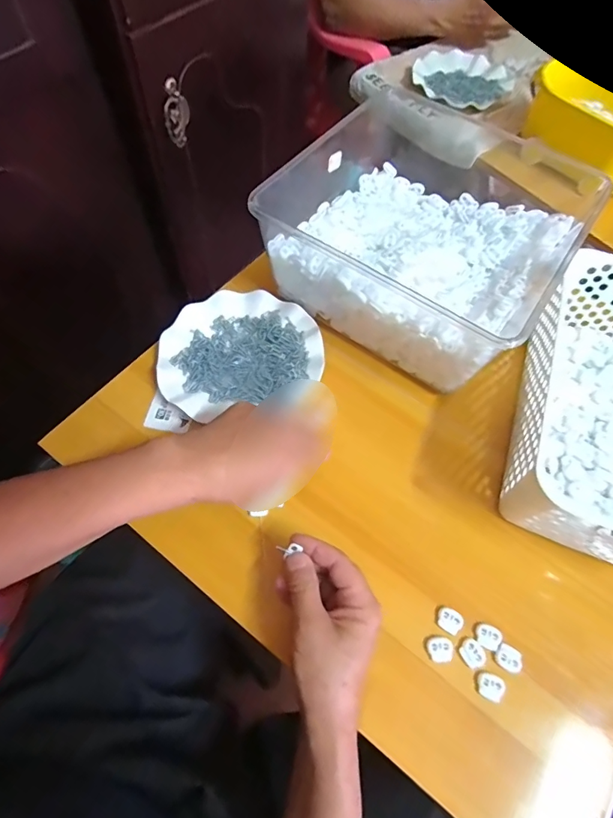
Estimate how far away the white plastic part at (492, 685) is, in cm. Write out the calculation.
Endpoints: (491, 673), (491, 702)
True span ≈ 2.5 cm
Span in the image = 702 − 673 = 29 px
Focal length ≈ 430 px
Depth = focal length × true span / span in the image = 430 × 2.5 / 29 = 37.1 cm
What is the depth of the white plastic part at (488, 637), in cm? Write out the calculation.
Endpoints: (474, 629), (501, 643)
True span ≈ 2.7 cm
Span in the image = √((501 − 474)² + (643 − 629)²) = 30 px
Depth = focal length × true span / span in the image = 430 × 2.7 / 30 = 38.7 cm
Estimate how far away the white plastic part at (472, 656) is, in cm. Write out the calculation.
Endpoints: (461, 642), (483, 666)
True span ≈ 2.9 cm
Span in the image = √((483 − 461)² + (666 − 642)²) = 33 px
Depth = focal length × true span / span in the image = 430 × 2.9 / 33 = 37.8 cm
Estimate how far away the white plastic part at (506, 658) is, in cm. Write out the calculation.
Endpoints: (495, 651), (522, 668)
True span ≈ 2.8 cm
Span in the image = √((522 − 495)² + (668 − 651)²) = 32 px
Depth = focal length × true span / span in the image = 430 × 2.8 / 32 = 37.6 cm
